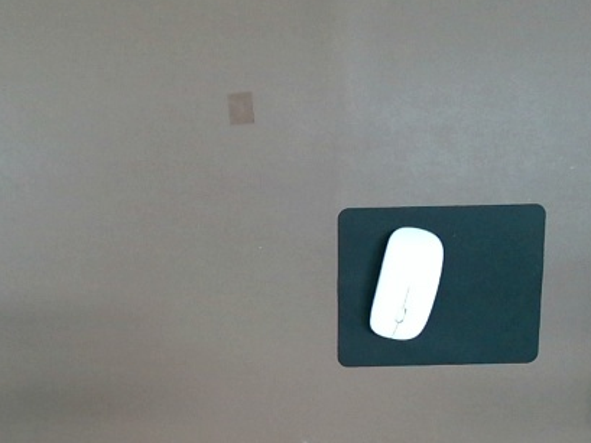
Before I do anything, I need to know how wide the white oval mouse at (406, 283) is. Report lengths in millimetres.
Roughly 59 millimeters.
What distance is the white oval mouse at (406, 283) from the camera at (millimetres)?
Close to 555 millimeters.
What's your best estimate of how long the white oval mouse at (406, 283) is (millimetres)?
Best guess, 112 millimeters.
